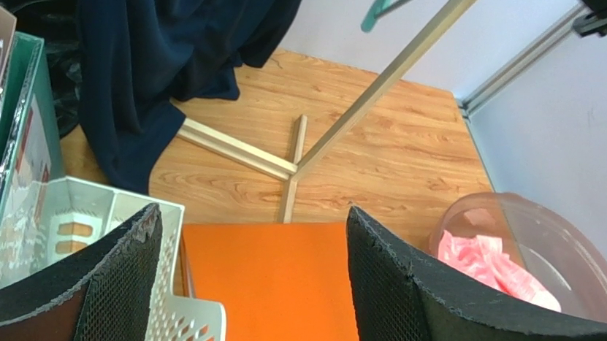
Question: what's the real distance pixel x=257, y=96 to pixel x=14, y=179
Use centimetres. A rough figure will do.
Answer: 59 cm

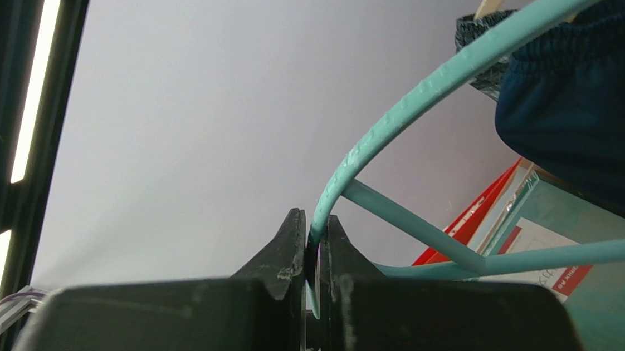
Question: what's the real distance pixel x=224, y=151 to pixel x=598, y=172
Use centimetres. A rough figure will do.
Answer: 54 cm

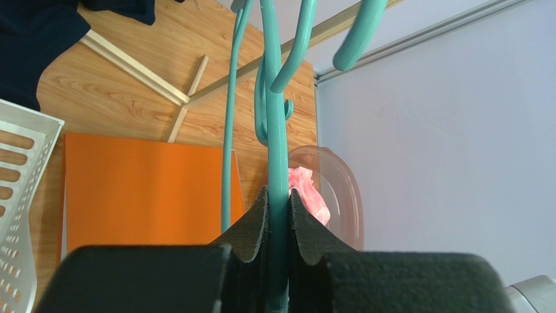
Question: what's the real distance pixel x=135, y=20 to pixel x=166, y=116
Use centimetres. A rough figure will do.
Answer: 19 cm

